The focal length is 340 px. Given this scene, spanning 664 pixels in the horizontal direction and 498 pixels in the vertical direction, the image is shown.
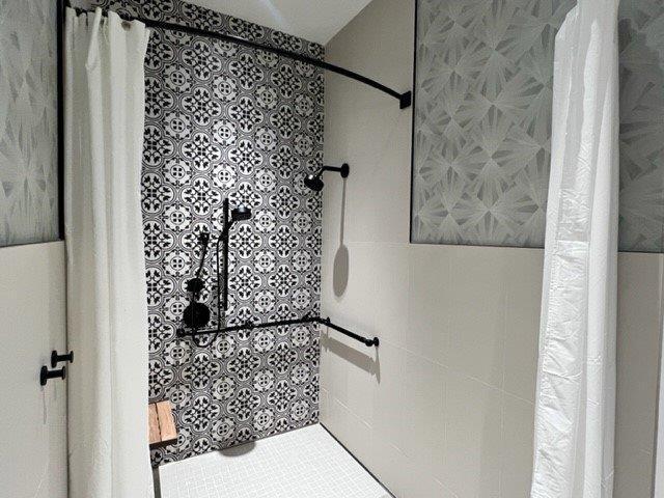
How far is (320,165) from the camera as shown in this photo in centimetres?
206

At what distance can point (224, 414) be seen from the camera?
1.84m

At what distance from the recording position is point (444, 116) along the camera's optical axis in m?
1.29

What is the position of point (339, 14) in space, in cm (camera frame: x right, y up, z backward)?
(4, 123, -176)

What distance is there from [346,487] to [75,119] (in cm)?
182

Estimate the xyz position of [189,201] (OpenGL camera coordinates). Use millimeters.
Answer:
(-722, 239, -1706)

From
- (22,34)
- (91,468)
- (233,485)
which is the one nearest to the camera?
(22,34)

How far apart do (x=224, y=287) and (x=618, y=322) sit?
155cm

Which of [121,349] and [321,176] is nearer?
[121,349]

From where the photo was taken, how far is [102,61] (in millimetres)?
1054

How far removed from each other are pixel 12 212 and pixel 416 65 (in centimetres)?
142

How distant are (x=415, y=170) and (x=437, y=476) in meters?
1.21

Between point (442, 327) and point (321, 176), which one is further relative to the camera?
point (321, 176)

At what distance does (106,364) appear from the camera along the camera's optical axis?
1023 mm

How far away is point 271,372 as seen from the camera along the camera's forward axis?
6.41 feet

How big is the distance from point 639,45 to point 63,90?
154 cm

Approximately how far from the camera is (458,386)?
1.22 metres

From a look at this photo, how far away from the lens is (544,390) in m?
0.83

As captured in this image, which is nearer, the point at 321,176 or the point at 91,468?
the point at 91,468

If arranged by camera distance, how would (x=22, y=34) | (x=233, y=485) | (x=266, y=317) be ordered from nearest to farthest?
(x=22, y=34) < (x=233, y=485) < (x=266, y=317)

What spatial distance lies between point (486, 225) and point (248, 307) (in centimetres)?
129

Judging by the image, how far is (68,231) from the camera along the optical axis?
1010 millimetres

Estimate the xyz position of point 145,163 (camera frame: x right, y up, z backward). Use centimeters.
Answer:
(-89, 41, -161)
